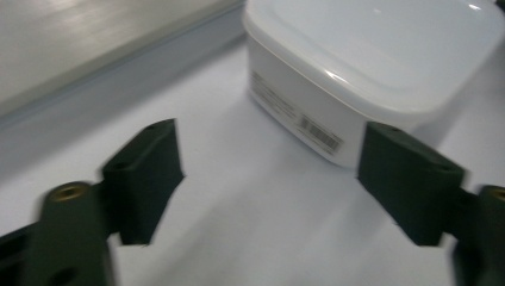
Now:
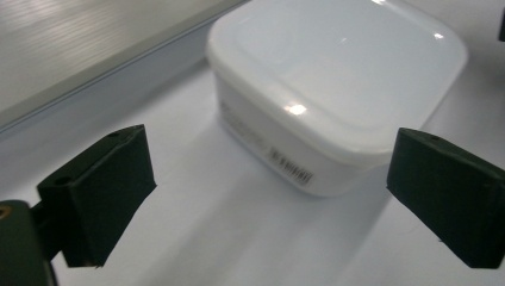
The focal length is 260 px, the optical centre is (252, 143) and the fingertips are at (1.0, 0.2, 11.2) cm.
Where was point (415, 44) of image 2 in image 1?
[450, 16]
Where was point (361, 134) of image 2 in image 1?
[397, 94]
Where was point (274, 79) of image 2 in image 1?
[310, 44]
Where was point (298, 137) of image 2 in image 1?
[333, 98]
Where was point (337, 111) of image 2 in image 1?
[373, 74]
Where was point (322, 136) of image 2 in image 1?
[357, 96]
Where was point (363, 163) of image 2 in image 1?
[402, 122]
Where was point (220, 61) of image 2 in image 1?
[258, 29]
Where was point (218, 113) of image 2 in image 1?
[248, 87]
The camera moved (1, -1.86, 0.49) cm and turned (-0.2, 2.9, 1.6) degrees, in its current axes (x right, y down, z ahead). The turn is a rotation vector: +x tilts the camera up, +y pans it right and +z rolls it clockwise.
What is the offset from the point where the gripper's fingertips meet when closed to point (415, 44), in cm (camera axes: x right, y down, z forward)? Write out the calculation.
In image 1: (450, 16)
Lens distortion: small
Without the rotation = (450, 16) rotated by (0.2, -2.9, -1.6) degrees = (427, 14)
Parallax in y = 14 − 44 = -30 px
Pixels from centre = 14 − 143 = -129 px
Depth = (focal length × move down − pixels from centre × move ahead) / parallax = (260 × (-1.86) − (-129) × 0.49) / (-30) = (-483.6 − (-63.21)) / (-30) = -420.39 / (-30) = 14.0 cm
Right of the camera = (x − centre x) × depth / focal length = (415 − 252) × 14.0 / 260 = 8.8 cm
Down from the camera = (y − centre y) × depth / focal length = (44 − 143) × 14.0 / 260 = -5.3 cm
From the fingertips = (right, down, depth) − fingertips = (8.8, -5.3, 14.0) − (1.0, 0.2, 11.2) = (7.8, -5.5, 2.8) cm
If I closed now, would that point be between the fingertips? no
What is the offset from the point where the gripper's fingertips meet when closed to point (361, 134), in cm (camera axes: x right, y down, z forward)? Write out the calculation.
In image 1: (397, 94)
Lens distortion: small
Without the rotation = (397, 94) rotated by (0.2, -2.9, -1.6) degrees = (379, 91)
Parallax in y = 91 − 134 = -43 px
Pixels from centre = 91 − 143 = -52 px
Depth = (focal length × move down − pixels from centre × move ahead) / parallax = (260 × (-1.86) − (-52) × 0.49) / (-43) = (-483.6 − (-25.48)) / (-43) = -458.12 / (-43) = 10.7 cm
Right of the camera = (x − centre x) × depth / focal length = (361 − 252) × 10.7 / 260 = 4.5 cm
Down from the camera = (y − centre y) × depth / focal length = (134 − 143) × 10.7 / 260 = -0.4 cm
From the fingertips = (right, down, depth) − fingertips = (4.5, -0.4, 10.7) − (1.0, 0.2, 11.2) = (3.5, -0.6, -0.5) cm
If I closed now, would that point be between the fingertips? maybe
